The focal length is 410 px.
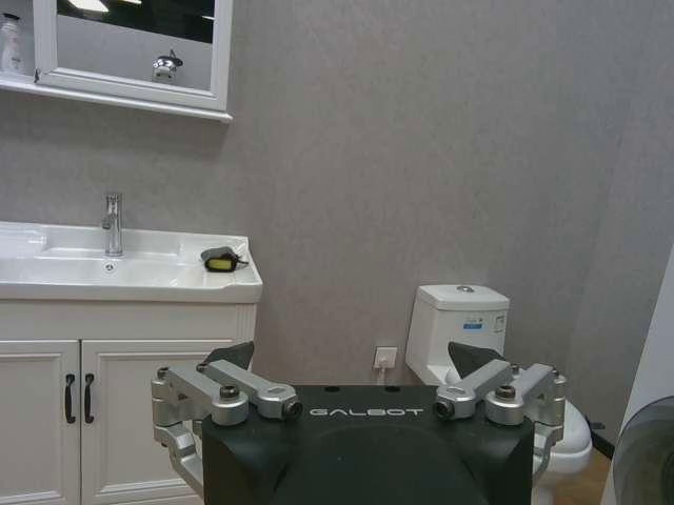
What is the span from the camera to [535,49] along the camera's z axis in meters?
1.566

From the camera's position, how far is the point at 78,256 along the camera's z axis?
47.31 inches

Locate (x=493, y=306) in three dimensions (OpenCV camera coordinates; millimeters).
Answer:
(612, 195, 1552)

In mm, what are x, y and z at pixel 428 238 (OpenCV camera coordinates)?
(379, -67, 1617)

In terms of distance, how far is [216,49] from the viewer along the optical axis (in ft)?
3.780

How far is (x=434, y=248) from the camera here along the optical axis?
1.635 m

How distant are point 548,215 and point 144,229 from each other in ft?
5.240

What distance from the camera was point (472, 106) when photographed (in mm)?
1542

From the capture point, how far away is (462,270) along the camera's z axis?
5.566 ft

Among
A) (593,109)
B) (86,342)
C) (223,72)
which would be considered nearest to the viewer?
(86,342)

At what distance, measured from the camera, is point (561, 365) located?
191.3 cm

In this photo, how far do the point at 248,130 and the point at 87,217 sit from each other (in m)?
0.564

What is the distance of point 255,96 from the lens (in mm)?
1316

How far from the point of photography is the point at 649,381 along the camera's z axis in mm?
1019

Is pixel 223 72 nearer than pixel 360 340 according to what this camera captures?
Yes

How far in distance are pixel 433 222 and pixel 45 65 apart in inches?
51.71

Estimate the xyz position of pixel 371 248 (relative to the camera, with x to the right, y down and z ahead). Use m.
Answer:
(0.149, -0.024, 1.558)

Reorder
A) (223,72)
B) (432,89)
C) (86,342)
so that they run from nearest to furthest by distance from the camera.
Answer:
(86,342) → (223,72) → (432,89)

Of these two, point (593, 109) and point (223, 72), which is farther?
point (593, 109)

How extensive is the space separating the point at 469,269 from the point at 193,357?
1.177 metres

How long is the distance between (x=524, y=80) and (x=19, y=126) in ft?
5.638

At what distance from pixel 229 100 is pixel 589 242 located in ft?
5.457
